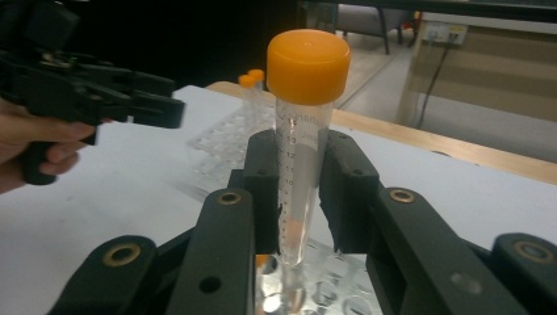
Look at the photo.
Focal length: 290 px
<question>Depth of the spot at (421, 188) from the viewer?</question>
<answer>388 millimetres</answer>
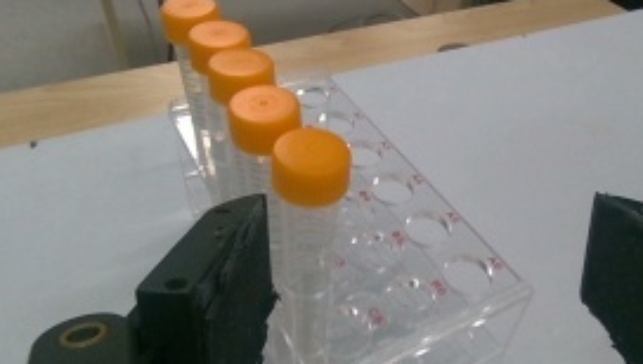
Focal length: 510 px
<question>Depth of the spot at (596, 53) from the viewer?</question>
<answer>443 millimetres</answer>
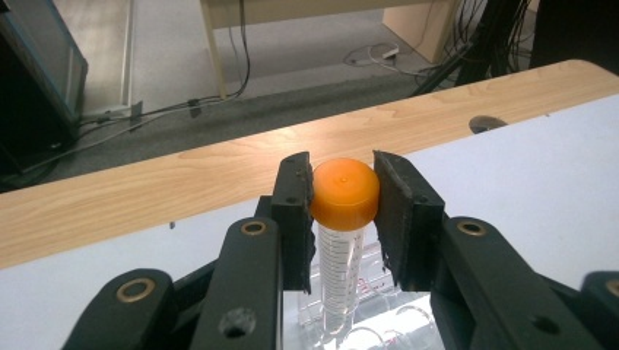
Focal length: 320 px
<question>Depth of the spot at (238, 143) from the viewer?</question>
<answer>342 millimetres</answer>
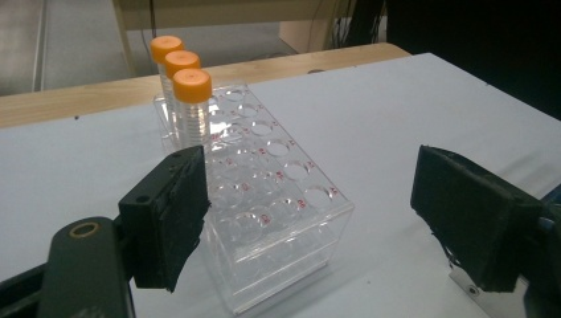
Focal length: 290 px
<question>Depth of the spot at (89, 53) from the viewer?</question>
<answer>1812 millimetres</answer>
